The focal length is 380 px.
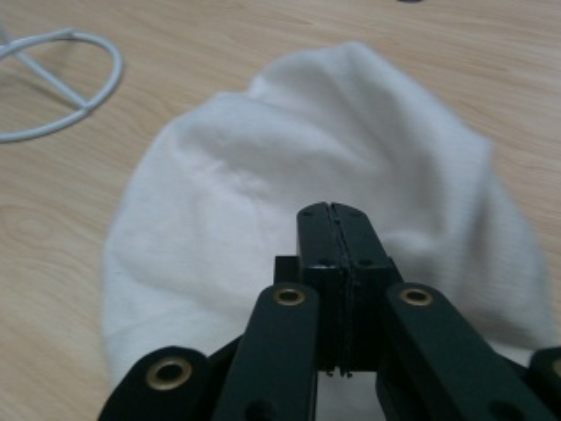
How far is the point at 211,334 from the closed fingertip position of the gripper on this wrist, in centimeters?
9.2

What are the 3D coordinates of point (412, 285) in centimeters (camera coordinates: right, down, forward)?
(2.6, 1.5, 7.5)

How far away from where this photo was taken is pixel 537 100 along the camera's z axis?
279 millimetres

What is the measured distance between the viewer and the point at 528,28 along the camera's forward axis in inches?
13.23

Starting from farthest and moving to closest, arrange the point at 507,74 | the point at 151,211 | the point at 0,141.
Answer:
the point at 507,74
the point at 0,141
the point at 151,211

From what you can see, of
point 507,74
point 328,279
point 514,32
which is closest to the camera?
point 328,279

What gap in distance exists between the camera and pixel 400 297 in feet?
0.232

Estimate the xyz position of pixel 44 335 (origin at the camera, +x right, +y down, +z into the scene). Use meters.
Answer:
(-0.117, 0.062, 0.193)

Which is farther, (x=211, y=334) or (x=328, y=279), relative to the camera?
(x=211, y=334)

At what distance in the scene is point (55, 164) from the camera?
0.858 feet

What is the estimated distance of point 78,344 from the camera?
0.622 ft

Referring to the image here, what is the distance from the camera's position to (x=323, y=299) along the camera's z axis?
81 millimetres

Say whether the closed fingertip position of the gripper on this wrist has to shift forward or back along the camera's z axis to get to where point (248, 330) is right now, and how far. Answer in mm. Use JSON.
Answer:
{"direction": "back", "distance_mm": 49}

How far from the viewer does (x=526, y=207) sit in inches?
8.78

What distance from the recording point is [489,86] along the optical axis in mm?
290

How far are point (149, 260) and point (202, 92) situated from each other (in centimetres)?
15.7

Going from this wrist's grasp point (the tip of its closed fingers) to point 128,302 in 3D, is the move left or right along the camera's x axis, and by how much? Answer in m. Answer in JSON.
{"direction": "left", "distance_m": 0.087}

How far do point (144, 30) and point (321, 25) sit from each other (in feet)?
0.540

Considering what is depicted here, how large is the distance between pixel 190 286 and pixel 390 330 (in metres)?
0.137

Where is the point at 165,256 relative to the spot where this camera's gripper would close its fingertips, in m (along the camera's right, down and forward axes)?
(-0.071, 0.017, 0.084)

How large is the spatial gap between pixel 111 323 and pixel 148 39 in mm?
268

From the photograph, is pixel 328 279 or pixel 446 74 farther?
pixel 446 74

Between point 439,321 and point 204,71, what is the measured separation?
30.0cm

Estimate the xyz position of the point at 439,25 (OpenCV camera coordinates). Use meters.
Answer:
(0.147, -0.171, 0.345)

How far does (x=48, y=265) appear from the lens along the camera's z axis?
216 millimetres
